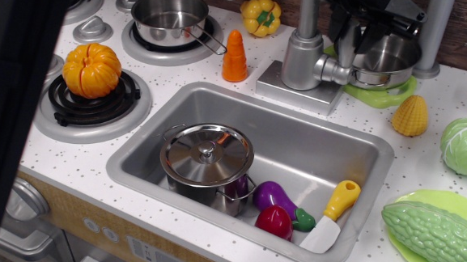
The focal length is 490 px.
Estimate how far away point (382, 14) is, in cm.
46.9
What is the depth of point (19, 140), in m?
0.17
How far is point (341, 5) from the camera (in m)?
0.47
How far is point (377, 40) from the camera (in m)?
0.48
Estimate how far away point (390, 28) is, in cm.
47.0
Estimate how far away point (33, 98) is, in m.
0.17
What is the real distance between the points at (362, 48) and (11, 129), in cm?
40.8
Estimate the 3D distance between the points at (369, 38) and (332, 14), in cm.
4.3
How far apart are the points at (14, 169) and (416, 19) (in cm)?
39.3
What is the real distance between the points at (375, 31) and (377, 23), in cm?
0.8
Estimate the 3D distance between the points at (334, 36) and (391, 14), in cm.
6.8
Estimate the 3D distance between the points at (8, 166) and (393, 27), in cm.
40.0
